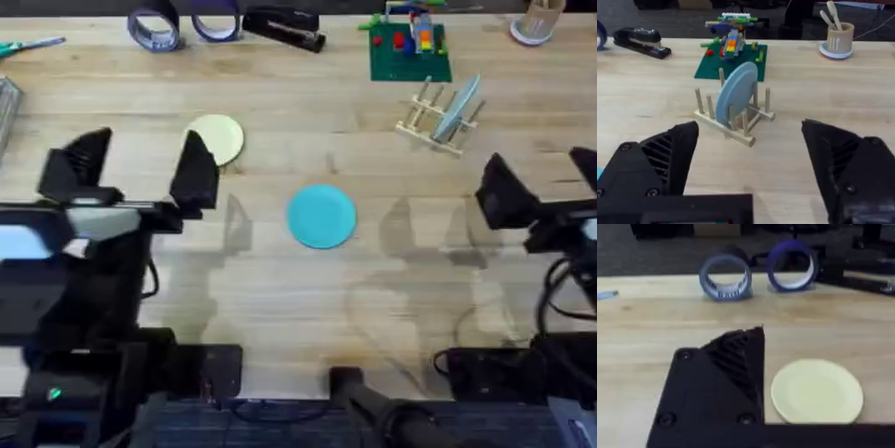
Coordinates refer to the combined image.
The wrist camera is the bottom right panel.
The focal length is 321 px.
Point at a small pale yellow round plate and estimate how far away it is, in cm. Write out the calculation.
Position in the image: (817, 391)
Endpoints: (770, 391), (861, 391)
Span in pixels = 861 - 770 = 91 px
Actual span: about 11.6 cm
Depth = focal length * actual span / span in pixels = 321 * 11.6 / 91 = 40.9 cm
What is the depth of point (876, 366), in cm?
45.4
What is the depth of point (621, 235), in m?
3.309
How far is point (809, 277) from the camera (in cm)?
61.1
